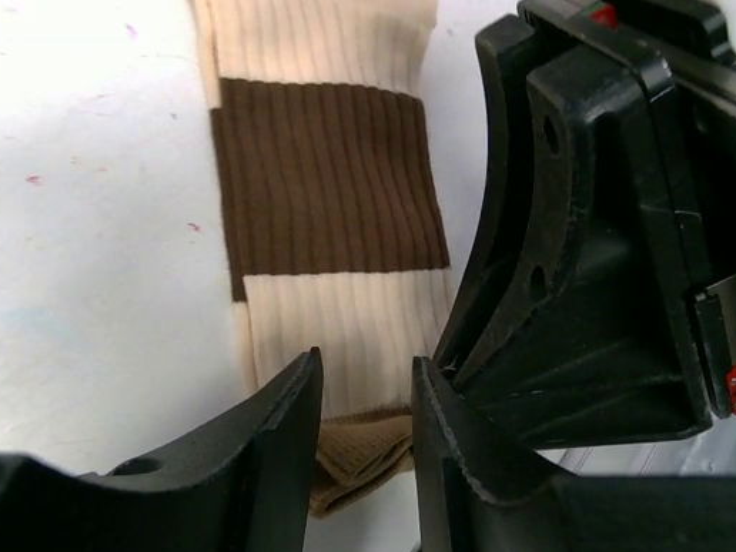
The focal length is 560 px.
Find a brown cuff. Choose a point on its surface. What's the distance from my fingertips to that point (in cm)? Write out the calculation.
Where the fingertips would meet: pixel (365, 366), depth ≈ 14.9 cm
Brown cuff: pixel (365, 447), depth ≈ 16.4 cm
Forward = object depth − fingertip depth = 16.4 − 14.9 = 1.5 cm
Right of the fingertips ≈ 0.0 cm
Down from the fingertips ≈ 2.5 cm
Straight-line distance = √(forward² + right² + down²) = √(1.5² + 0.0² + 2.5²) = 2.9 cm
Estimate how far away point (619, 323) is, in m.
0.133
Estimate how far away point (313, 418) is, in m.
0.125
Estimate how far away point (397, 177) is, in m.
0.210
